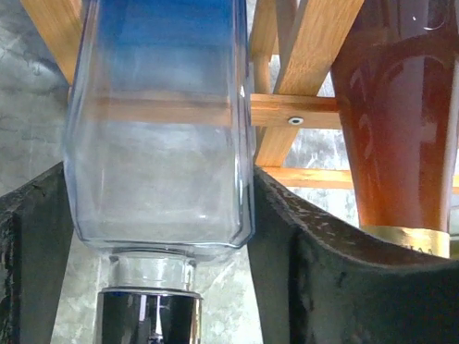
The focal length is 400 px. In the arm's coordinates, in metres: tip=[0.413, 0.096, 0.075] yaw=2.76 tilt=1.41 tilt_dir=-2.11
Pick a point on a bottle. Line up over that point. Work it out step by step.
Bottle: at (156, 141)
Going straight down, the gripper lands at: (160, 171)
Gap right in the image ~ -0.023 m
Gap up in the image ~ -0.003 m
Image right, in the arm's axes = (cos(yaw), sin(yaw)) = (cos(2.76), sin(2.76)) = (-0.928, 0.372)
Image up, in the arm's axes = (-sin(yaw), cos(yaw)) = (-0.372, -0.928)
Move = gap right * image right + gap up * image up = -0.023 * (-0.928, 0.372) + (-0.003) * (-0.372, -0.928) = (0.022, -0.006) m
Goal = tip + move = (0.413, 0.096) + (0.022, -0.006) = (0.435, 0.090) m
Distance to move = sqrt(0.022**2 + (-0.006)**2) = 0.023 m
Lined up already (within 0.02 m)? 0.023 >= 0.02, so no
